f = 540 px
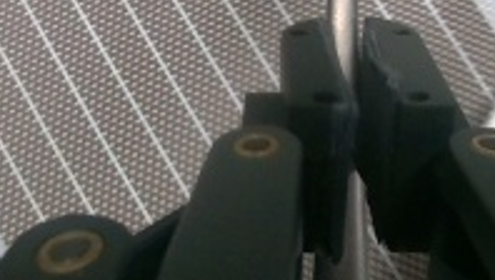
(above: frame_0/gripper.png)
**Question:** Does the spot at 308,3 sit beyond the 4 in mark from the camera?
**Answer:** yes

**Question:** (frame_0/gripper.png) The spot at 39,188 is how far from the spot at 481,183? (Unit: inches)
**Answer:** 5.0

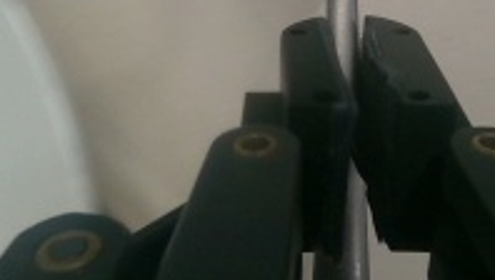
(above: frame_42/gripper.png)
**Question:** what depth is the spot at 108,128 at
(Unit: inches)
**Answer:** 5.4

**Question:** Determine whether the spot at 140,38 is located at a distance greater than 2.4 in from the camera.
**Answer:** yes

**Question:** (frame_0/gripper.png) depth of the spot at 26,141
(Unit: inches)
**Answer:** 6.3

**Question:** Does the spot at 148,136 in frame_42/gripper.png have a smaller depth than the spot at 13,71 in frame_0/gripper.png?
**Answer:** yes

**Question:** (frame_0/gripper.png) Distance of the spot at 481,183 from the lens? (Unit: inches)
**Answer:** 2.7

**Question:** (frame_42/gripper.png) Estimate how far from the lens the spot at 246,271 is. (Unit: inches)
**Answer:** 2.3

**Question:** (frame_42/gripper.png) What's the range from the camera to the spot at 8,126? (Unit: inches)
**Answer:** 4.2

